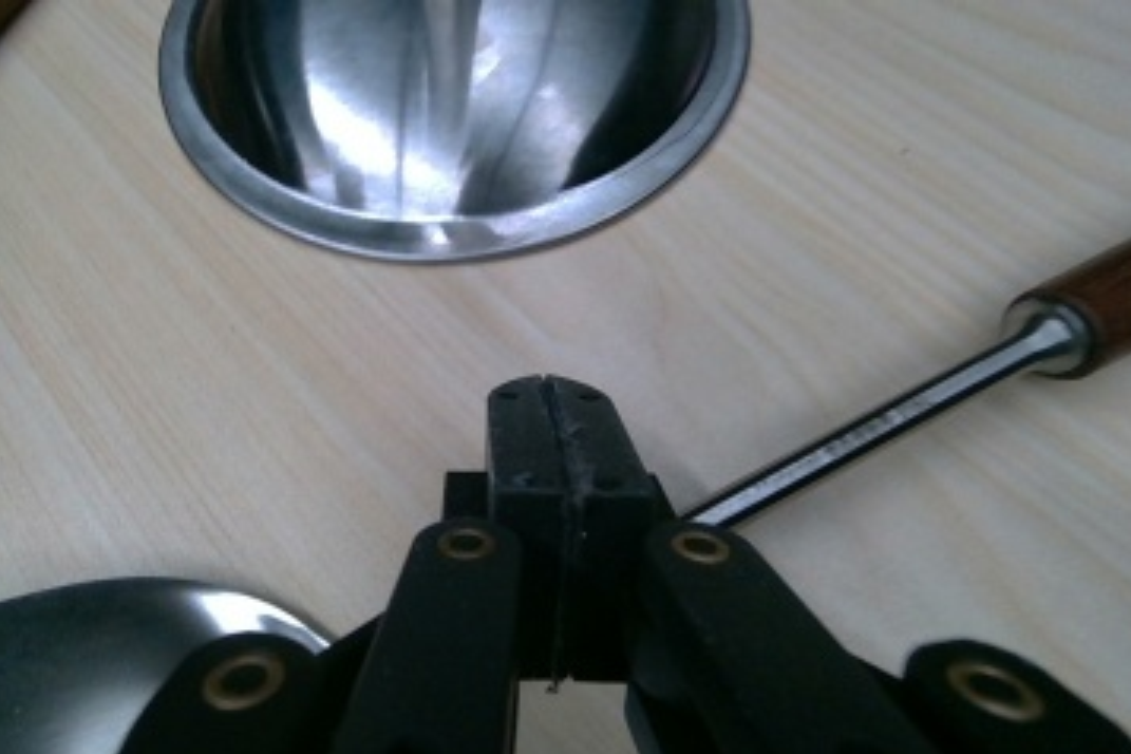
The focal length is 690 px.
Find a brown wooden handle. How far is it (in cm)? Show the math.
Position in the image: (1104, 289)
Edges: (1081, 268), (1123, 353)
Size in the image = √((1123 − 1081)² + (353 − 268)²) = 95 px
True size ≈ 1.6 cm
Depth = focal length × true size / size in the image = 690 × 1.6 / 95 = 11.6 cm
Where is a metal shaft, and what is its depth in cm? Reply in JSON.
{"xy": [1047, 343], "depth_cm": 12.0}
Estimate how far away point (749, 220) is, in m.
0.147
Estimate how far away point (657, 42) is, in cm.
16.3
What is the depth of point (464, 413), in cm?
13.3
